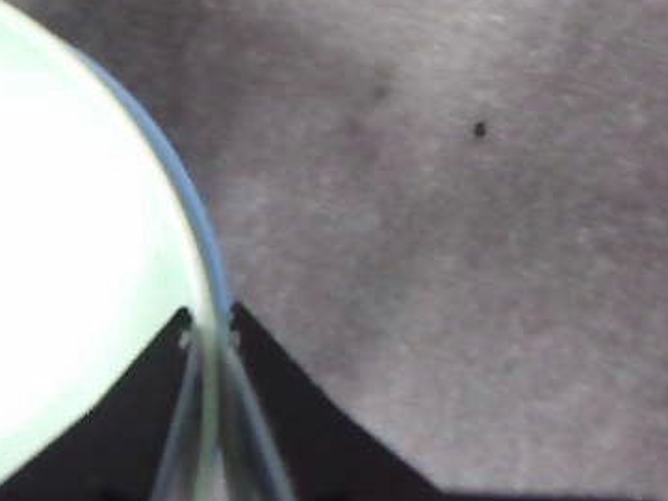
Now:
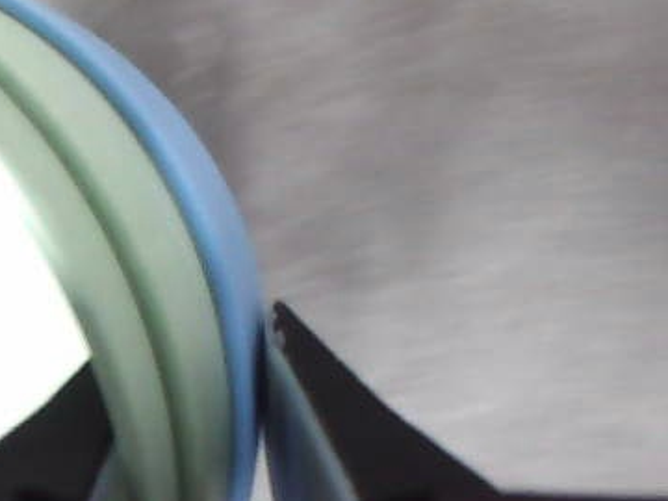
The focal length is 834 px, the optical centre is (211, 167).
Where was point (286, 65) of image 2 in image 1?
out of view
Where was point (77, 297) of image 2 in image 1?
moved
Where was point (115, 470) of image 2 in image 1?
on the gripper
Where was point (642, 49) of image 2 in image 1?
out of view
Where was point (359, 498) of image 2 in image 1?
on the gripper
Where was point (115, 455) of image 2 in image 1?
on the gripper
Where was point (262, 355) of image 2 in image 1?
on the gripper
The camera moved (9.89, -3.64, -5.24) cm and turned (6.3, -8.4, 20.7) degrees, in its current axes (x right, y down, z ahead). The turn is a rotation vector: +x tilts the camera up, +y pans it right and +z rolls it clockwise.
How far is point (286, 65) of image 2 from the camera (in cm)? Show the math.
Same point in image 1: out of view, so can't triangulate
Depth ≈ 22.7 cm
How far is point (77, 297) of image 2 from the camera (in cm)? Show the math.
Same point in image 1: it moved, so can't triangulate
Depth ≈ 8.7 cm
